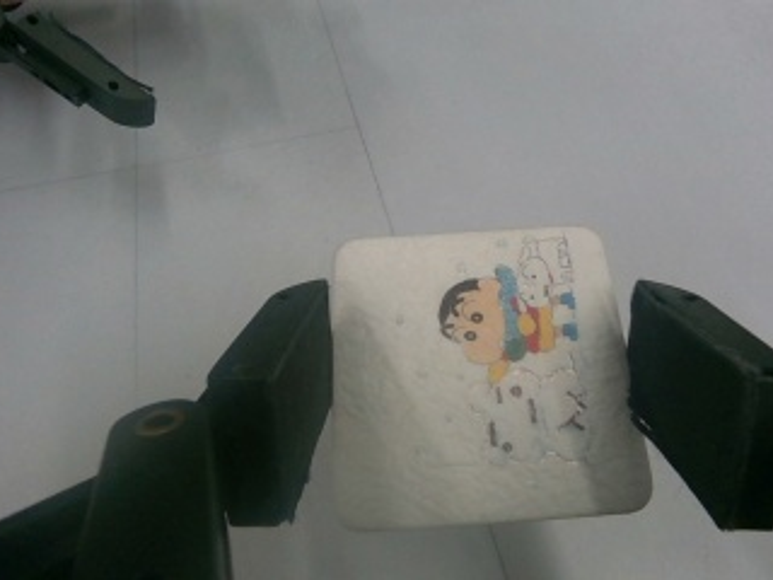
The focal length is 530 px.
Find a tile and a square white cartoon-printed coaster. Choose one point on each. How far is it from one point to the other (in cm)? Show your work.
Tile: at (27, 250), depth ≈ 19.0 cm
Square white cartoon-printed coaster: at (486, 433), depth ≈ 8.4 cm
Offset across the image ≈ 16.1 cm
Depth offset = 19.0 - 8.4 = 10.6 cm
Straight-line distance = √(offset across the image² + depth offset²) = √(16.1² + 10.6²) = 19.3 cm
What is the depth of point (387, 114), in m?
0.23
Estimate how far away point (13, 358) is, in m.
0.17
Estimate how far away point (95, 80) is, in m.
0.16
